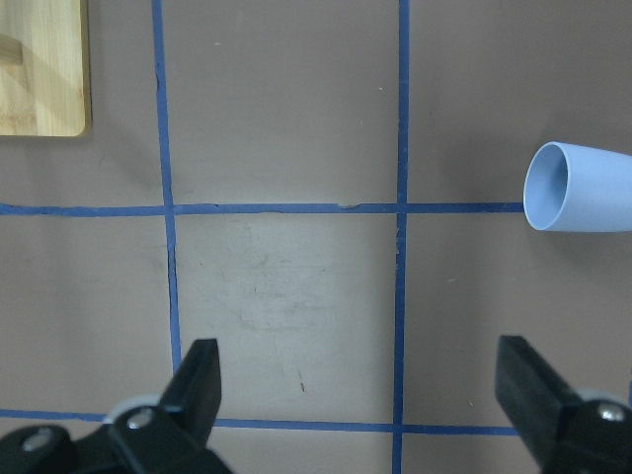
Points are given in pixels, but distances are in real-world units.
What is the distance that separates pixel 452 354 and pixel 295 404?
0.577ft

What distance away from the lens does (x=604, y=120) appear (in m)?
0.436

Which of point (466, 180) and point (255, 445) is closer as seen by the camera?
point (466, 180)

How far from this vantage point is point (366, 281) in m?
0.474

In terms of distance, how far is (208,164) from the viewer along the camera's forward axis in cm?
46.9

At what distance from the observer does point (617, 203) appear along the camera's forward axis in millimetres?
378

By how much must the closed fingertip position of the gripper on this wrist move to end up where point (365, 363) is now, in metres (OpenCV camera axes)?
(0.033, 0.097, 0.328)

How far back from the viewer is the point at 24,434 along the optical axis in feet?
0.301

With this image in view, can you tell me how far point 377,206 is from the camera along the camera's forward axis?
0.462 meters

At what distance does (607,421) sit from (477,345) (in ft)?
1.319

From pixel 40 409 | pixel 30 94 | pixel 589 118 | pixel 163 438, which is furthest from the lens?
pixel 40 409

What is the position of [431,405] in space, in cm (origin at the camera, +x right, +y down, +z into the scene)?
(11.3, 18.0, 48.8)

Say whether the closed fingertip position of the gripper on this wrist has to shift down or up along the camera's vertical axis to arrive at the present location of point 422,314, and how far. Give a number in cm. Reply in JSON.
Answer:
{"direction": "down", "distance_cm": 4.3}

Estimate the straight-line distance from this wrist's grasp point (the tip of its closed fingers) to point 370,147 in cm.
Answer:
32.3

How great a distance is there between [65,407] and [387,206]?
42.4 cm

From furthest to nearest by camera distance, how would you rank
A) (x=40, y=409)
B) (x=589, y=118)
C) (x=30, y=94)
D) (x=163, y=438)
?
(x=40, y=409), (x=30, y=94), (x=589, y=118), (x=163, y=438)

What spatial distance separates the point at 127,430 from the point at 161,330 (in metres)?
0.431

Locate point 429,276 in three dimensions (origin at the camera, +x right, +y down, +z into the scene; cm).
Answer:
(10.6, 4.1, 46.9)

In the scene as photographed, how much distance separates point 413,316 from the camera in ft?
1.561

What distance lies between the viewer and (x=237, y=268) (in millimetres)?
483

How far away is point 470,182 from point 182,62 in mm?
308

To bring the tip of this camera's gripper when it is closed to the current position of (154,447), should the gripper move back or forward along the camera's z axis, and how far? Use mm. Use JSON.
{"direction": "back", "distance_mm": 72}

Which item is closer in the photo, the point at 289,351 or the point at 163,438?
the point at 163,438

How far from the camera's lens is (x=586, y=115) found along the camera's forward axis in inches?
17.18

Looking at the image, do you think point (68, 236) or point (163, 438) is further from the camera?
point (68, 236)

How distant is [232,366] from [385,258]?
0.202 meters

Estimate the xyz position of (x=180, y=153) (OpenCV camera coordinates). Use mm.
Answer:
(-146, -83, 470)
